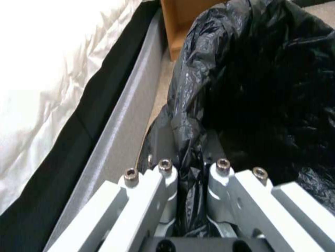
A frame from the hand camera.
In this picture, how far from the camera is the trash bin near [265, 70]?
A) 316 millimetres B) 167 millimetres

B

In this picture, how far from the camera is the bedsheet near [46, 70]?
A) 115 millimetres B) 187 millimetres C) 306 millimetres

C

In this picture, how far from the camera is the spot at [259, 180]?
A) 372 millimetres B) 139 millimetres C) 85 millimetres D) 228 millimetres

C

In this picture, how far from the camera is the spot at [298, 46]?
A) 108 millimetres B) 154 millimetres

B

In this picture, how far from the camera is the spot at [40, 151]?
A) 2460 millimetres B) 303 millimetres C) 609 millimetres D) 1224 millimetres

B

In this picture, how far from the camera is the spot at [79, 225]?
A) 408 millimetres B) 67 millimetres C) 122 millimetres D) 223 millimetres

B

